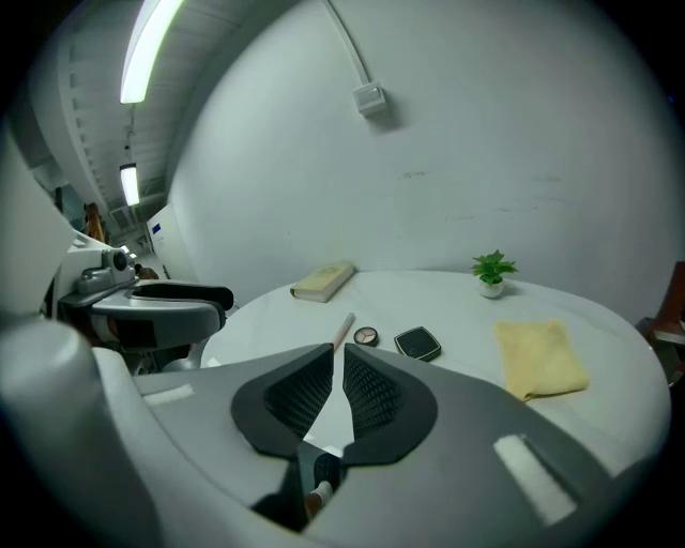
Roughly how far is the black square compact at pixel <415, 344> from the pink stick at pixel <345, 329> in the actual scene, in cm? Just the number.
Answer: 16.9
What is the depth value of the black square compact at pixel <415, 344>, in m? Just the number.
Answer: 0.253
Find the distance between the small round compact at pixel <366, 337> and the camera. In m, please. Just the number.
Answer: 0.307
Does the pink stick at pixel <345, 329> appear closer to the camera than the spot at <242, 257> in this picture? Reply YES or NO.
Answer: YES.
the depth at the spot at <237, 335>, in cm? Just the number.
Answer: 43.7
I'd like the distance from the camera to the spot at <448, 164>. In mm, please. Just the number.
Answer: 367
